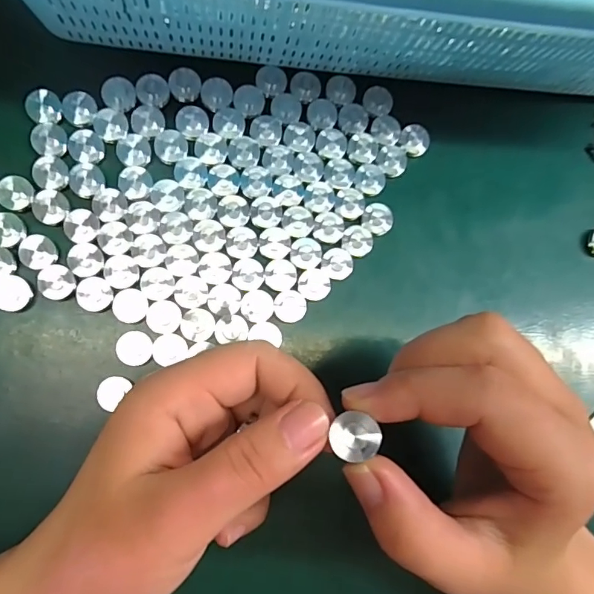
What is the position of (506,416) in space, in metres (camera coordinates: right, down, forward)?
(0.057, 0.033, 0.125)

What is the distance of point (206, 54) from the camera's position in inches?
8.87

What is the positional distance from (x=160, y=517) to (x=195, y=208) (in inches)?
5.67

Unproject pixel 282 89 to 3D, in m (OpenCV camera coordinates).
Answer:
(-0.008, -0.101, 0.236)

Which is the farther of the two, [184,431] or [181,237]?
[181,237]

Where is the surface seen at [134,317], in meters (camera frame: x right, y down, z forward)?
(-0.073, 0.009, 0.207)

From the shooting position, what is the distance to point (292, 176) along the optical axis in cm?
22.9

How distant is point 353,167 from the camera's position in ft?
0.764

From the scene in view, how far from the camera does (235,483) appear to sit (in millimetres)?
120

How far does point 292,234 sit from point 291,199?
17mm

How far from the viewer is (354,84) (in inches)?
9.53

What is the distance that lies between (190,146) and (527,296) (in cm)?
18.5

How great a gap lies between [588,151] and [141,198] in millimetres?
236

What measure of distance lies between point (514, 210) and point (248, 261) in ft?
0.467

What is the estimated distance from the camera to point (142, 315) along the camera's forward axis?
208mm

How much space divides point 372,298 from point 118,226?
0.124 metres

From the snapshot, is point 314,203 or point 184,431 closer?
point 184,431

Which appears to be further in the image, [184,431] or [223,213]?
[223,213]

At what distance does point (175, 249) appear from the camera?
0.703ft

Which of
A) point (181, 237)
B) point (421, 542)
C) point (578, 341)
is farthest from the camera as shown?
point (578, 341)

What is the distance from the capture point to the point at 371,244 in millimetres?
229

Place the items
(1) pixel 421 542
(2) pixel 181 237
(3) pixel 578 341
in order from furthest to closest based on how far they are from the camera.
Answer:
(3) pixel 578 341 > (2) pixel 181 237 > (1) pixel 421 542

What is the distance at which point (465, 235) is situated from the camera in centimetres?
24.3
